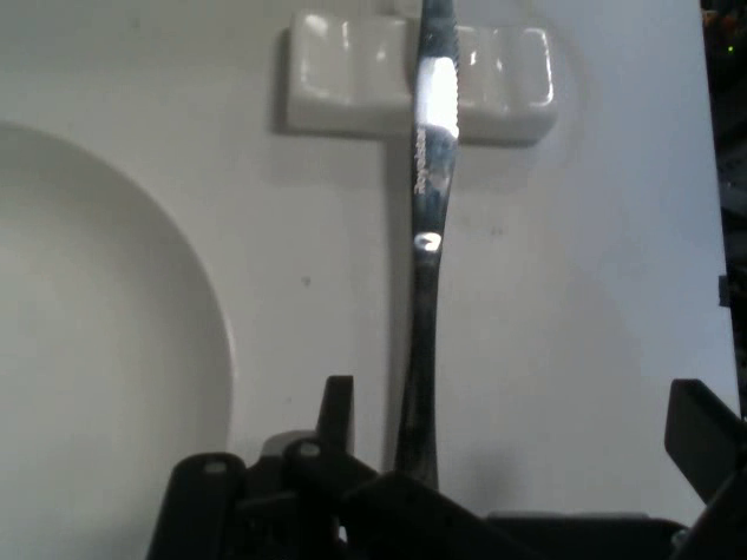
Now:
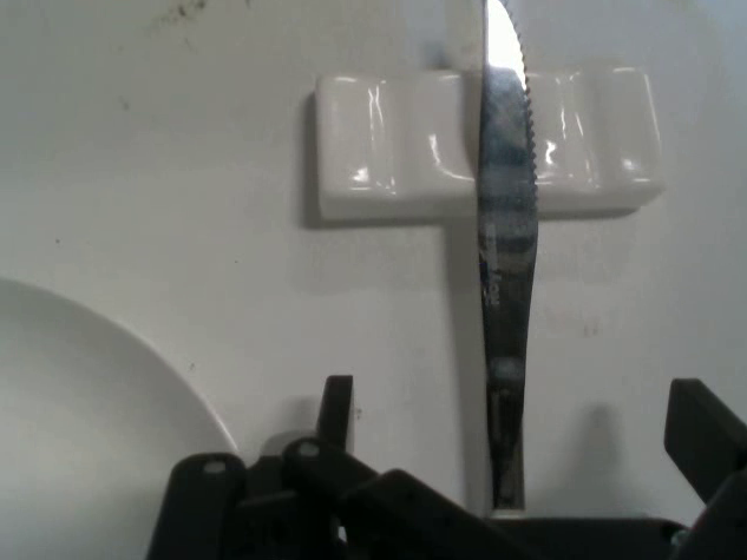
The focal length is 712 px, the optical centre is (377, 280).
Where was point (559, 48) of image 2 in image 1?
[485, 16]
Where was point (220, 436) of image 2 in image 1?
[200, 269]
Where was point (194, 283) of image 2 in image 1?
[182, 166]
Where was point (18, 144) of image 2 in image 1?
[44, 43]
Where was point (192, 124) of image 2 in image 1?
[189, 42]
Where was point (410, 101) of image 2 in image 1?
[365, 36]
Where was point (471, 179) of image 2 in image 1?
[409, 96]
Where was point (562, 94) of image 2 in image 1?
[483, 43]
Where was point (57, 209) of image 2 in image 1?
[72, 97]
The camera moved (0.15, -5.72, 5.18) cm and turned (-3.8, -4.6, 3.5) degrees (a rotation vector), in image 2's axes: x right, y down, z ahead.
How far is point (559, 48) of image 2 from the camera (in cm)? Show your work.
Match in image 1: (485, 16)
Lens distortion: small
With the camera's turn undone = (485, 16) rotated by (3.8, 4.6, -3.5) degrees = (530, -52)
Parallax in y = -52 - 48 = -100 px
Pixels from centre = -52 - 280 = -332 px
Depth = (focal length * move down - pixels from centre * move ahead) / parallax = (712 * (-5.72) - (-332) * 5.18) / (-100) = (-4072.64 - (-1719.76)) / (-100) = -2352.88 / (-100) = 23.5 cm
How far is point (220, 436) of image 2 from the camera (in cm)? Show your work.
Match in image 1: (200, 269)
Lens distortion: small
With the camera's turn undone = (200, 269) rotated by (3.8, 4.6, -3.5) degrees = (257, 231)
Parallax in y = 231 - 436 = -205 px
Pixels from centre = 231 - 280 = -49 px
Depth = (focal length * move down - pixels from centre * move ahead) / parallax = (712 * (-5.72) - (-49) * 5.18) / (-205) = (-4072.64 - (-253.82)) / (-205) = -3818.82 / (-205) = 18.6 cm
